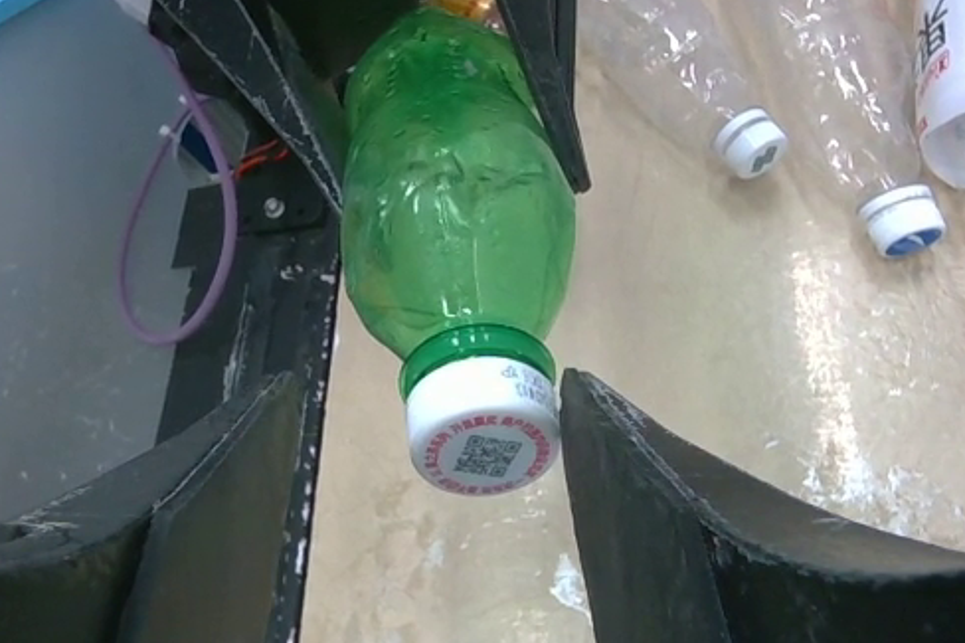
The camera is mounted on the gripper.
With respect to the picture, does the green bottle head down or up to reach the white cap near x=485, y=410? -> down
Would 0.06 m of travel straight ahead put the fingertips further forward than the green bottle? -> yes
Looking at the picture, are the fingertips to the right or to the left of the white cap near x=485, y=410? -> left
